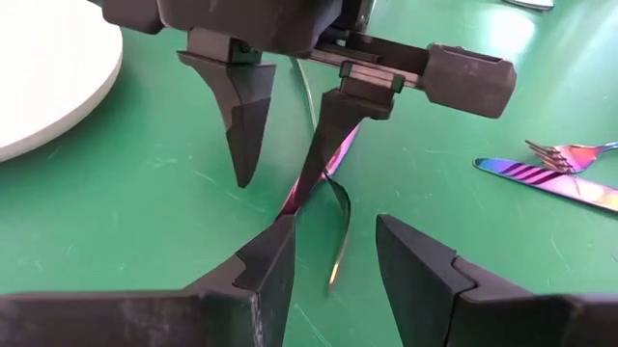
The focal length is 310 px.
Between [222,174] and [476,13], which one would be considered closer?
[222,174]

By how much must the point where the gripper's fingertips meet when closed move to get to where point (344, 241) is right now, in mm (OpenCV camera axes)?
(9, 19, 76)

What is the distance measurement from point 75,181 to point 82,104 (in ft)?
0.17

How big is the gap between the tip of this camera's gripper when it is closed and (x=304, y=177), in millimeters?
65

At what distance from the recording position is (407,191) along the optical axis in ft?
0.68

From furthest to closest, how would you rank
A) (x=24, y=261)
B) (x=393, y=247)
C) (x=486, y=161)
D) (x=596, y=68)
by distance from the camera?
1. (x=596, y=68)
2. (x=486, y=161)
3. (x=24, y=261)
4. (x=393, y=247)

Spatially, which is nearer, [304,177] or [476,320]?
[476,320]

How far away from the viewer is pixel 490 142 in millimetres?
237

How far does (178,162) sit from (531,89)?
0.988 feet

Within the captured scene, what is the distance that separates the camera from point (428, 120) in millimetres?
247

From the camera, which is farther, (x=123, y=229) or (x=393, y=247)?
(x=123, y=229)

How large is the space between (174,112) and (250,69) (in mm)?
106

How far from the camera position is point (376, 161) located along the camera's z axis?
0.725ft

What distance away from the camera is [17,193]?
0.19 m

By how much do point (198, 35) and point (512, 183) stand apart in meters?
0.22

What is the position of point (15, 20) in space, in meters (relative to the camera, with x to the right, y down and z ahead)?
(-0.252, -0.133, 0.265)

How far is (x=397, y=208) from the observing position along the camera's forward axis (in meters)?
0.20

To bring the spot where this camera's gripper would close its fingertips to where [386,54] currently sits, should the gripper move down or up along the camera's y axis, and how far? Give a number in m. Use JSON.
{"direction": "up", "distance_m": 0.073}

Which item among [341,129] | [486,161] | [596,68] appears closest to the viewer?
[341,129]

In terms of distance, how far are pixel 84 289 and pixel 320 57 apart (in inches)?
6.68

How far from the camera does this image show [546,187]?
0.21m

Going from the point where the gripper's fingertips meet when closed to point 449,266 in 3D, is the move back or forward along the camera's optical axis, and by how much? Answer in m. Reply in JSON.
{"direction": "back", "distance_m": 0.041}

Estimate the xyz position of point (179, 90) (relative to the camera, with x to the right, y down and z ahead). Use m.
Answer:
(-0.107, -0.070, 0.253)

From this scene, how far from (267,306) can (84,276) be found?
156 mm

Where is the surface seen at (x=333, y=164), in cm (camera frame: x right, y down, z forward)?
(1.5, -0.8, 21.5)

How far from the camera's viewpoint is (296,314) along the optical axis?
0.16m

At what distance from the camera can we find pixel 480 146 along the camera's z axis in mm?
234
